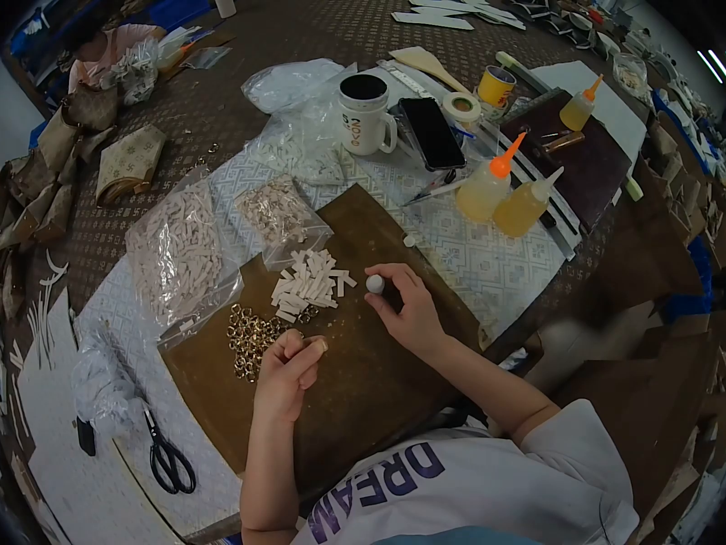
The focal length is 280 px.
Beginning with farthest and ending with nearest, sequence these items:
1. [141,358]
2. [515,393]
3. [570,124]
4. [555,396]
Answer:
[555,396] > [570,124] > [141,358] > [515,393]

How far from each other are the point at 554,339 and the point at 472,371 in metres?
1.154

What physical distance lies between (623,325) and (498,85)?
1809 millimetres

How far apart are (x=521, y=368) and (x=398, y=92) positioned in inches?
36.78

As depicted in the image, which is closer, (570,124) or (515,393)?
(515,393)

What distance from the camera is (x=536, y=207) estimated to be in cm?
36.9

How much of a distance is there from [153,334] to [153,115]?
671 millimetres

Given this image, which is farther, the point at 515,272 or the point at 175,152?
the point at 175,152

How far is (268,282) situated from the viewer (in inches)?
16.09

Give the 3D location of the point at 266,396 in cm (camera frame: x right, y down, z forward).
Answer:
(-11.0, 14.0, 28.3)

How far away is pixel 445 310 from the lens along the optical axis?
1.323 ft

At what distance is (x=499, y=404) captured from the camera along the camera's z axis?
13.11 inches

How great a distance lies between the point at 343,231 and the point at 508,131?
419 mm

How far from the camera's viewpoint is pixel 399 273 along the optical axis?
0.349m

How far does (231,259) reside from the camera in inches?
16.73

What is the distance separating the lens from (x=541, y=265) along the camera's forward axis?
426 millimetres

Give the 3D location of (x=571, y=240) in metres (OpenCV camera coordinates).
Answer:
(0.420, -0.067, 0.446)

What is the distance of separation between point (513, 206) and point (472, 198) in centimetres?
6.8

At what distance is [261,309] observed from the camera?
15.56 inches

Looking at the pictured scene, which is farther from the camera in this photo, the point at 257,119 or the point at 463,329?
the point at 257,119

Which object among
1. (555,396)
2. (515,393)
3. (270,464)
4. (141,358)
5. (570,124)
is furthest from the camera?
(555,396)

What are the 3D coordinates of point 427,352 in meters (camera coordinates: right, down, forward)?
(0.082, 0.101, 0.339)

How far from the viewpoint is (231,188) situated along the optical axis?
46.9 cm
